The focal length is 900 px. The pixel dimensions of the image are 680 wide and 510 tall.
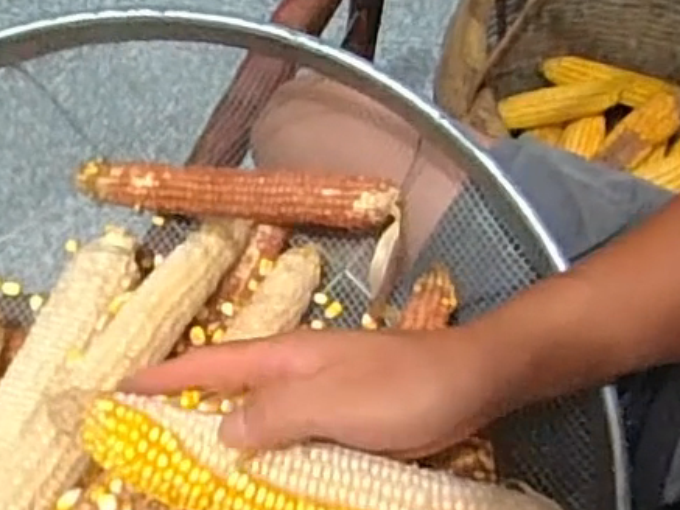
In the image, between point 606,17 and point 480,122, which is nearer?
point 480,122

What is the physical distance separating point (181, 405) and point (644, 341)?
212 mm

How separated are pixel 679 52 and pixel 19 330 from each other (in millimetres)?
745

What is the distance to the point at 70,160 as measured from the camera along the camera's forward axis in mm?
1031

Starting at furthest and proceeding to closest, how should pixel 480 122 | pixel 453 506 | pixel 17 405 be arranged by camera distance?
pixel 480 122 → pixel 17 405 → pixel 453 506

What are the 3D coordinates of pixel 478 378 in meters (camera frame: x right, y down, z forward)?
(0.058, 0.052, 0.378)

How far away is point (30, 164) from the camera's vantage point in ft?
3.368

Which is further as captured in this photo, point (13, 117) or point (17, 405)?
point (13, 117)

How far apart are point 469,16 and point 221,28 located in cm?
30.5

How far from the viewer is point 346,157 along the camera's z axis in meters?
0.603

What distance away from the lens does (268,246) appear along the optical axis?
1.829 ft

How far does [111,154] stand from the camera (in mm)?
1041

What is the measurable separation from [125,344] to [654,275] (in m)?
0.276

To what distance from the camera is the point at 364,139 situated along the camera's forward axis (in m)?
0.585

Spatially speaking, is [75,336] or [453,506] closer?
[453,506]

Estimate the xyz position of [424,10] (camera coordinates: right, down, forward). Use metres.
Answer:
(0.103, -0.300, 1.094)

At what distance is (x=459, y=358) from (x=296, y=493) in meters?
0.091

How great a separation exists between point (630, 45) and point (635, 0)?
0.056m

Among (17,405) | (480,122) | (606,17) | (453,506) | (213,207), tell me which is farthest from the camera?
(606,17)

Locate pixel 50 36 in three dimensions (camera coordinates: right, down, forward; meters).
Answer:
(-0.165, -0.125, 0.512)

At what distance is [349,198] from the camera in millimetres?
531

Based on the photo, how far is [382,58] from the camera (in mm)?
1061

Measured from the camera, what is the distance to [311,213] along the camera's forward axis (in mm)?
536
